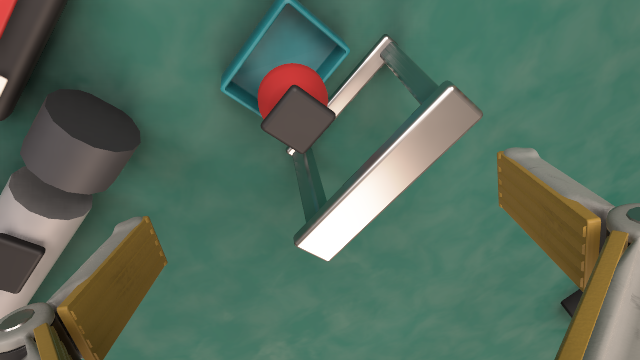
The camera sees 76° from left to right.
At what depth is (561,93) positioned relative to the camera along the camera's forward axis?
1.143 ft

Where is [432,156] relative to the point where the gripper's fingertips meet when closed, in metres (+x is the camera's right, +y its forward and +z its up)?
(0.061, 0.054, 0.025)

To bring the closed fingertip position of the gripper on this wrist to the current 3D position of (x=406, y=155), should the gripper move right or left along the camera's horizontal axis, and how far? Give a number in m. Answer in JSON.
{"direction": "right", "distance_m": 0.046}

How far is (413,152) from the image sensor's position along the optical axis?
0.22 meters

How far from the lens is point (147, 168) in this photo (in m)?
0.33

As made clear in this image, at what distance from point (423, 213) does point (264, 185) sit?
0.530 feet

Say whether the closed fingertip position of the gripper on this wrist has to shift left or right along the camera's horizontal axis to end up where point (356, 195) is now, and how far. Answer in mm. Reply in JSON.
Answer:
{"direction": "right", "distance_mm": 20}

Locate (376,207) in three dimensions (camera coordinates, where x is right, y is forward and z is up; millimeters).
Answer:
(33, 241, -16)

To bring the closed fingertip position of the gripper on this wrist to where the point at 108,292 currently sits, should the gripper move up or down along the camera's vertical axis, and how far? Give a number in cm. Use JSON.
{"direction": "down", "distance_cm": 2.6}

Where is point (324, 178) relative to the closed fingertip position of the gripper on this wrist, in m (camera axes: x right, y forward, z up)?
(0.003, 0.187, 0.014)

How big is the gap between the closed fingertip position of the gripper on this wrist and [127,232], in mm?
78

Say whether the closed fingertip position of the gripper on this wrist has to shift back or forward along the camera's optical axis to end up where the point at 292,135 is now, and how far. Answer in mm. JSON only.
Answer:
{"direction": "forward", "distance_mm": 43}

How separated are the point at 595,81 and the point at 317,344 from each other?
0.41 meters

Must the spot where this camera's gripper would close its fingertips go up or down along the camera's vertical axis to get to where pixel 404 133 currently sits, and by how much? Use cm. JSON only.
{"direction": "up", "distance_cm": 3.7}

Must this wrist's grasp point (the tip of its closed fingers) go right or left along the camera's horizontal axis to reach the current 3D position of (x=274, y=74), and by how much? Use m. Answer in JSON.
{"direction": "left", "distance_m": 0.025}

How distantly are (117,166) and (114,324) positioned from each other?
0.521 feet

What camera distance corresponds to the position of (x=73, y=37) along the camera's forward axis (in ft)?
0.86

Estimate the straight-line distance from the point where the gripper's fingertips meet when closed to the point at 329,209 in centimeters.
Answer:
6.6

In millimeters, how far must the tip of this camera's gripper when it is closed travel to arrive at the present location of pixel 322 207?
71

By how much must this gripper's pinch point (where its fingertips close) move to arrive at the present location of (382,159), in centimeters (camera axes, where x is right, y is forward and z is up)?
(3.3, 5.0, 2.3)
